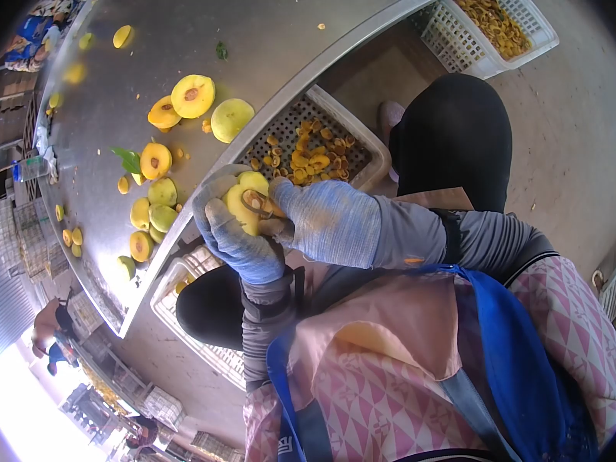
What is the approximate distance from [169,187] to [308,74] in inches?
12.10

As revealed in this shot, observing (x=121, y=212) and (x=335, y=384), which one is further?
(x=121, y=212)

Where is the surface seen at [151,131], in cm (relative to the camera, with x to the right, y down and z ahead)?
(-30.8, -19.9, 36.0)

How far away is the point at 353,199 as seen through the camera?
0.23m

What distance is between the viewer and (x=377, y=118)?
0.62 metres

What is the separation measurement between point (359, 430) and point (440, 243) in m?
0.19

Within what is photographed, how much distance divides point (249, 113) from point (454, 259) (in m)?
0.31

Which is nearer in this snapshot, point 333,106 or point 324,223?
point 324,223

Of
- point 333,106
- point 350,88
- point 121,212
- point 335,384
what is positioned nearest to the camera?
point 335,384

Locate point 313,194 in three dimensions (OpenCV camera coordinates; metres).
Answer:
(0.005, -0.032, 0.211)

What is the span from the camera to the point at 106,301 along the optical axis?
1.988 feet

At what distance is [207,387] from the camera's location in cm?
136.9

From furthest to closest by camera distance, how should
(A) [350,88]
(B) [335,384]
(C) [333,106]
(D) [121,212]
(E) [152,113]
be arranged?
1. (A) [350,88]
2. (D) [121,212]
3. (C) [333,106]
4. (E) [152,113]
5. (B) [335,384]

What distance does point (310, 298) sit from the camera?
0.41 metres

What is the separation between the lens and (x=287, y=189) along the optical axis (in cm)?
21.5

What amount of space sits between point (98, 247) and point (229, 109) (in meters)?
0.63

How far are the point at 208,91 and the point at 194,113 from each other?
4.1cm

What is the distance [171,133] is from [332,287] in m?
0.40

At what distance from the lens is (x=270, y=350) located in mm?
245

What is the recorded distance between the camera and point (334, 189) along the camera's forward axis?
8.93 inches

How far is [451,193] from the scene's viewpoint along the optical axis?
0.24m

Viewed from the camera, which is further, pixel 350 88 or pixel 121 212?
pixel 350 88

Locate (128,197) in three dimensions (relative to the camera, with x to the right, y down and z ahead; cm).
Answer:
(-41.2, -8.0, 42.5)
